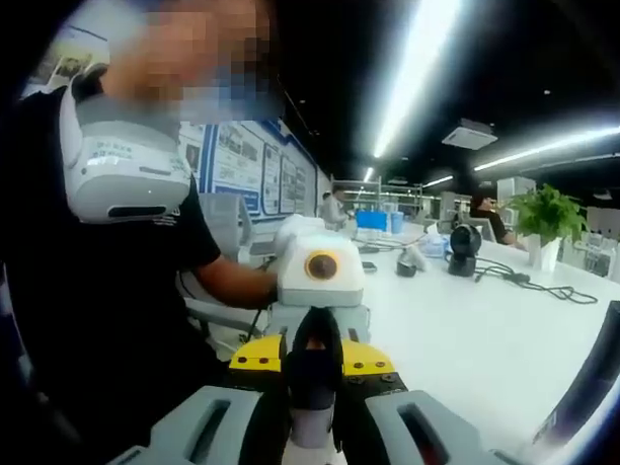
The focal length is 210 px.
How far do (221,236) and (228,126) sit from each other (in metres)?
1.488

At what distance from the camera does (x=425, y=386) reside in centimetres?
14.1

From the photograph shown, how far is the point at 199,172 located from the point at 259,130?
4.478 ft

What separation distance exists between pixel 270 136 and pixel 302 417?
133.10 inches

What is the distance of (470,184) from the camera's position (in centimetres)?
414.1

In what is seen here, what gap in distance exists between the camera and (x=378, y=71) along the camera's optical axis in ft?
6.757

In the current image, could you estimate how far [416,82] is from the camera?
2.062 metres

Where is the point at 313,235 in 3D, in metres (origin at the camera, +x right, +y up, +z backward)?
(0.003, -0.003, -0.182)

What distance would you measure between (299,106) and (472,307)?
3.846 meters

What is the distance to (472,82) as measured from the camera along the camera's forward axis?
5.311ft

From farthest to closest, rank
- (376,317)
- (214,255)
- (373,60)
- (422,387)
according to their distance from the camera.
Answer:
(373,60) > (214,255) > (376,317) > (422,387)

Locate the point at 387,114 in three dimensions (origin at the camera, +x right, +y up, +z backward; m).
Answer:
(1.303, 2.028, -3.106)

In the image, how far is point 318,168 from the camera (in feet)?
18.431

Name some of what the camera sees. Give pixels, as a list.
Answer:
- potted plant (546,222)

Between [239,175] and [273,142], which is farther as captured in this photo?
[273,142]

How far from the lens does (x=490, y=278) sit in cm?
42.8

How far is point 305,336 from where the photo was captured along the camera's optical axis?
0.156m

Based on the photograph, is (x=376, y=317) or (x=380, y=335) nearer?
(x=380, y=335)
